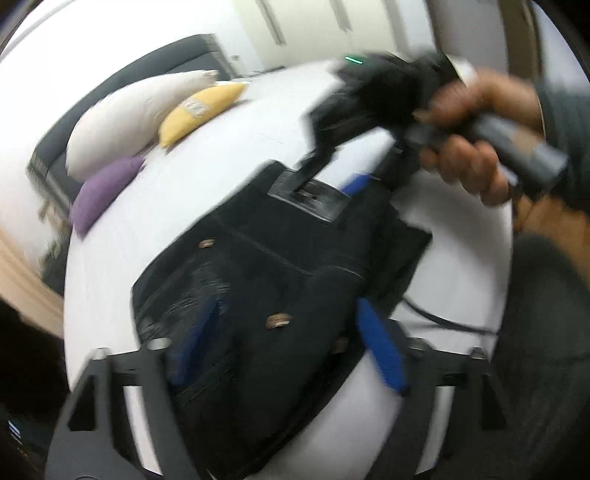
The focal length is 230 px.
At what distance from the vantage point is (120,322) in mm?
316

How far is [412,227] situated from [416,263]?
34 mm

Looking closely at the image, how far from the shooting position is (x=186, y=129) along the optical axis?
3.102 ft

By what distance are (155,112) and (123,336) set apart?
4.686 ft

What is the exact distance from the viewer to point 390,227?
0.601 ft

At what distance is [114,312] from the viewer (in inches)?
13.32

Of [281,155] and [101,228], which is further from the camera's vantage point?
[101,228]

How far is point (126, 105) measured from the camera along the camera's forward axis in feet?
3.46

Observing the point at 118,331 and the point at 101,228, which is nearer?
the point at 118,331

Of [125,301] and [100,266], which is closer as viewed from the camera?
[125,301]

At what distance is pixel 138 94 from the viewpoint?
107.1cm

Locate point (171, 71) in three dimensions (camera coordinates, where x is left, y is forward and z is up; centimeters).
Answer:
(118.7, 161.5, 168.9)

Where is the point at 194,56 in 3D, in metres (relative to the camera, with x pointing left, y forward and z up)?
(1.028, 1.735, 1.977)

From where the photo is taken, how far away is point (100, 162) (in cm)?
107.7

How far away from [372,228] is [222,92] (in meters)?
1.16

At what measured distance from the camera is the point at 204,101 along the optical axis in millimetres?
951

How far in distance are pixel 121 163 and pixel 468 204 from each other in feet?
4.31

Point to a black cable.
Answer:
(442,321)

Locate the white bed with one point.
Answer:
[177,192]
